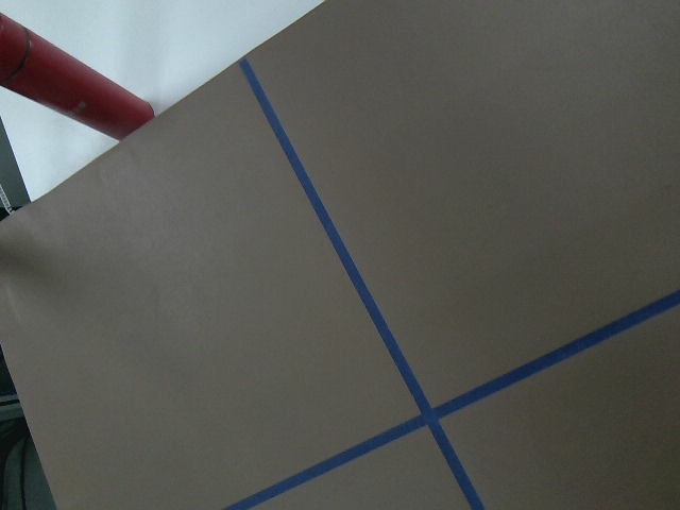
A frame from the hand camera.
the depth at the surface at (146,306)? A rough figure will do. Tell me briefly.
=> 0.51m.
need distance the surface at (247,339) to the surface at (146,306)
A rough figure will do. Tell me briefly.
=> Around 0.12m, point to point.
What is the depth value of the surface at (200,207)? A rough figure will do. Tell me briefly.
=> Close to 0.51m.
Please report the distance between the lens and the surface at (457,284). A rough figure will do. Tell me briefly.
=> Around 0.43m.
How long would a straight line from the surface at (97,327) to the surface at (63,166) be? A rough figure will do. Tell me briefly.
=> Roughly 0.21m in a straight line.
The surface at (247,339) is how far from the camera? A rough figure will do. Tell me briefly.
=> The surface at (247,339) sits about 0.48m away.
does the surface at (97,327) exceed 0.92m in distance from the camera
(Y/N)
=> N.
